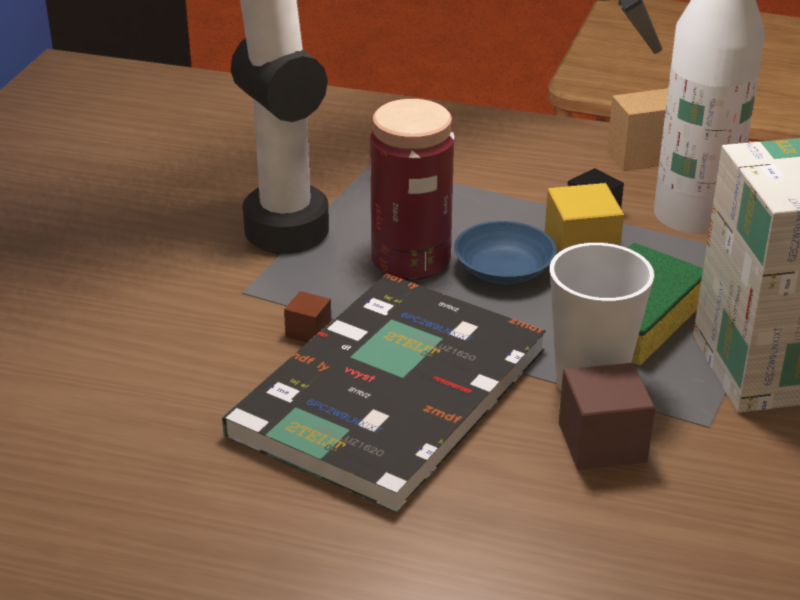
Let me know the depth of the bowl located at x=505, y=251. Give it in mm. Roughly is fine. 1268
Now find how far the jar located at x=411, y=188 is from the spot at pixel x=167, y=340. Give it in mm. Roughly is fine. 238
Estimate how far from the lens the jar located at x=411, y=188 is. Give it in mm. Roughly is fine. 1177
distance camera the cup located at x=595, y=319
Give it in mm. Roughly is fine. 1042
How far does the camera sit from the block located at x=306, y=316, in mm? Roughly is fine. 1148
